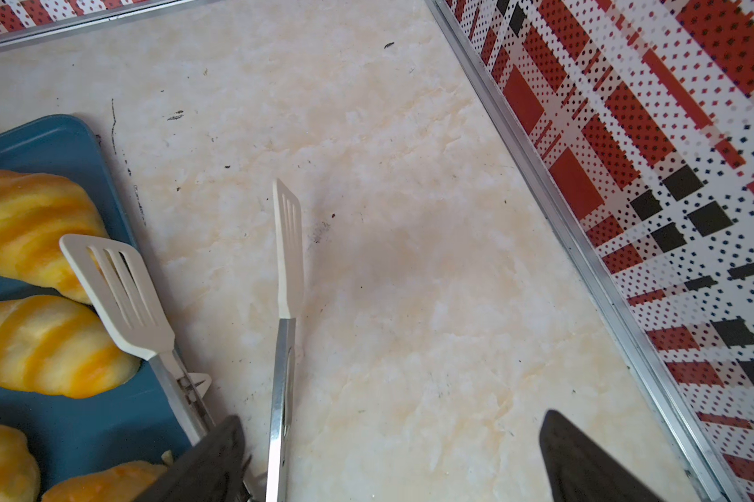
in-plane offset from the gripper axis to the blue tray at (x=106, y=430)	Left: 200 mm / down: 110 mm
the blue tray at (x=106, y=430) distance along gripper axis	82 mm
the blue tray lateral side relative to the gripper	Left
